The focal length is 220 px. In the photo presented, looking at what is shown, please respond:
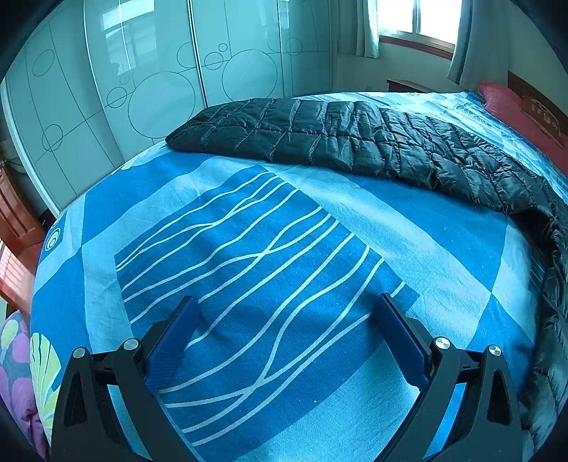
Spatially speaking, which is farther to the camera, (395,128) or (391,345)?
(395,128)

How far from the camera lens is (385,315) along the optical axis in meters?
0.09

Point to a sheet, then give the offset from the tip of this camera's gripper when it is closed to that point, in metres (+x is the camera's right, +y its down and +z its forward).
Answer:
(249, 270), offset (-0.020, -0.017, -0.015)

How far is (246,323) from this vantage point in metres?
0.10

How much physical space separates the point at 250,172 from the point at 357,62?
2.20 metres

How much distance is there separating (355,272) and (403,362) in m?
0.06

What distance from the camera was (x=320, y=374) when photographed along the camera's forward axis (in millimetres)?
82

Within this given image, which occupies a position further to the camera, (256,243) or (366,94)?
(366,94)

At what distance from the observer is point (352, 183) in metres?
0.16

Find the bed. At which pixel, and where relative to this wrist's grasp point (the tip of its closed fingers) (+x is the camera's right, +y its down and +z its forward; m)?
[249, 248], offset (-0.022, -0.029, -0.005)

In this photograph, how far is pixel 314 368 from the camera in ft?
0.28

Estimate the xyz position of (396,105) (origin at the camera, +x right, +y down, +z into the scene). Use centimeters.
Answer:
(20.9, -25.2, 31.8)

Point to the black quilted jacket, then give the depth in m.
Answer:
(355, 142), 0.183 m

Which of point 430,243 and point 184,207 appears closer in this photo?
point 430,243

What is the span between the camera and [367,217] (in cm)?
13.5

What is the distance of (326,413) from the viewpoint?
69 millimetres

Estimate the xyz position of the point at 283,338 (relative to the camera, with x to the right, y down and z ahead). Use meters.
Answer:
(-0.002, 0.046, 0.093)

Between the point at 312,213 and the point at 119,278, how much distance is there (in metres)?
0.14

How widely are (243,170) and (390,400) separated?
0.19 meters

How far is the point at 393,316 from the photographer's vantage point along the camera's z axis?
8.4 centimetres
